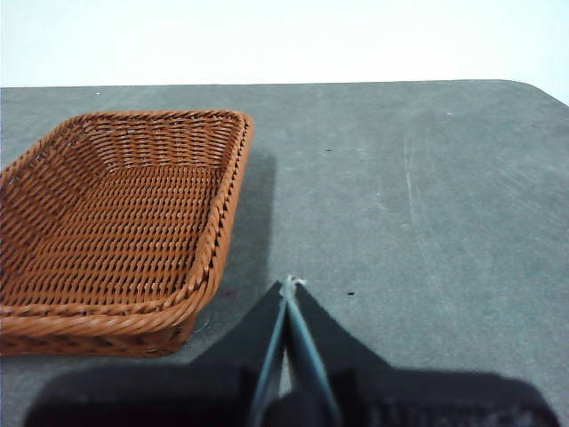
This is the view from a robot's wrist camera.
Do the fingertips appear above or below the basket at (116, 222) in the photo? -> below
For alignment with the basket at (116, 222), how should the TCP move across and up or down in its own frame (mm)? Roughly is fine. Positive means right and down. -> [-151, 62]
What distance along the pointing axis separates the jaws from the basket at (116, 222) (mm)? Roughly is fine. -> 205
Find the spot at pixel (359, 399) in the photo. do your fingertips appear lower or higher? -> higher
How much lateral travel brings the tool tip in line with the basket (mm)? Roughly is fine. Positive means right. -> -151
